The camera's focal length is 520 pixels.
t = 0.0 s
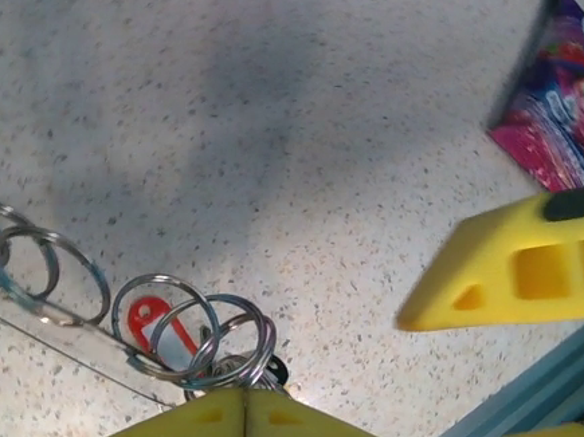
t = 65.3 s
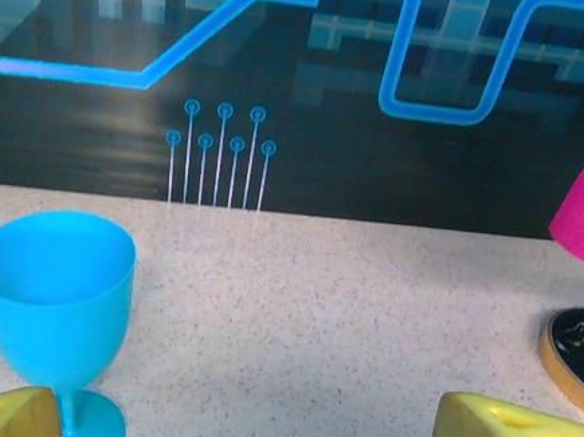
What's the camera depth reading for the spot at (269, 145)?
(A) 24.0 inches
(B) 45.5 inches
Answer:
(A) 24.0 inches
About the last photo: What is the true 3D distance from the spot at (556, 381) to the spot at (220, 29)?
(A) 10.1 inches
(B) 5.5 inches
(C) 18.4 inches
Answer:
(C) 18.4 inches
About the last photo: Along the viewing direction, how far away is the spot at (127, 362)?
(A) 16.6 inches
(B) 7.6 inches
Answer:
(A) 16.6 inches
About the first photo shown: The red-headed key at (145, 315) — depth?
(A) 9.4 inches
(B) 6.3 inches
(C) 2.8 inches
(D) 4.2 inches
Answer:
(A) 9.4 inches
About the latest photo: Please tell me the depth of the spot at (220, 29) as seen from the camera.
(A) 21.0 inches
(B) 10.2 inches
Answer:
(A) 21.0 inches
